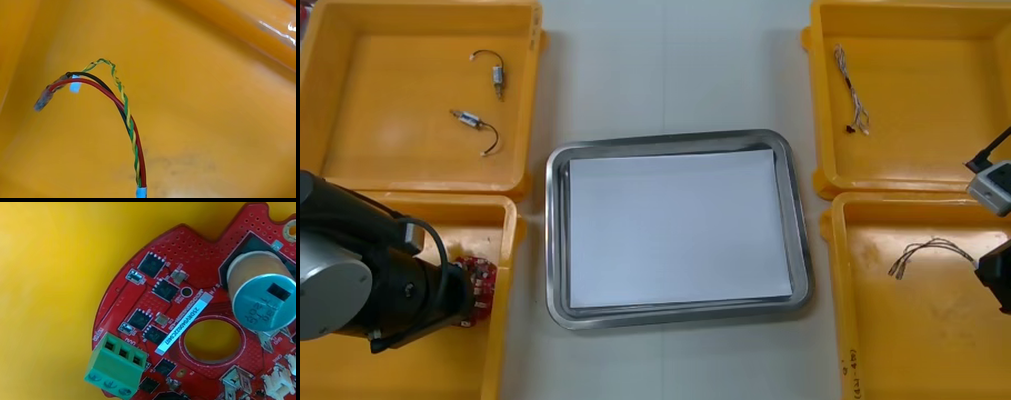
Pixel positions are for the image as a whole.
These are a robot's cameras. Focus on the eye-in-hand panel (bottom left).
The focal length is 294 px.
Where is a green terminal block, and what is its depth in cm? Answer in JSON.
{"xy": [116, 364], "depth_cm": 8.7}
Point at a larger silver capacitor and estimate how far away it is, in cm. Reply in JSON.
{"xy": [261, 294], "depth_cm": 6.5}
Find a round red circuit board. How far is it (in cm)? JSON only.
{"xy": [169, 294], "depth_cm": 8.7}
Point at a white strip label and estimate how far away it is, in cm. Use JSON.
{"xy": [184, 323], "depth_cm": 9.3}
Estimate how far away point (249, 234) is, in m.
0.077
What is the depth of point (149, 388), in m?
0.107
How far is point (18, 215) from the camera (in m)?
0.077
